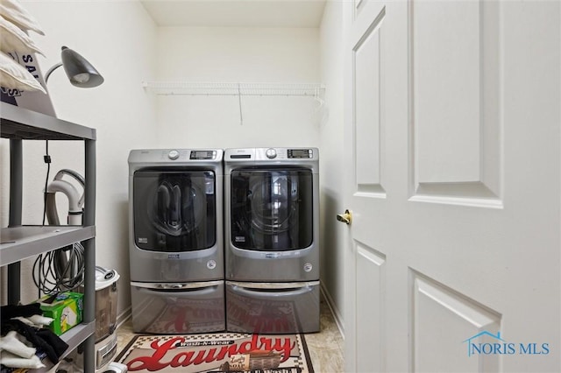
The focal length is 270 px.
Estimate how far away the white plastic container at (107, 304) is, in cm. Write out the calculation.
Edges: (101, 267), (98, 342)
Physical size: about 34.8 cm
Apparent size = sqrt((101 - 98)^2 + (342 - 267)^2) = 75 px
Depth = focal length * physical size / apparent size = 270 * 34.8 / 75 = 125.3 cm
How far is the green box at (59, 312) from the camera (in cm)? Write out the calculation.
Edges: (60, 292), (60, 335)
Physical size: about 14.6 cm
Apparent size = 335 - 292 = 43 px
Depth = focal length * physical size / apparent size = 270 * 14.6 / 43 = 91.7 cm
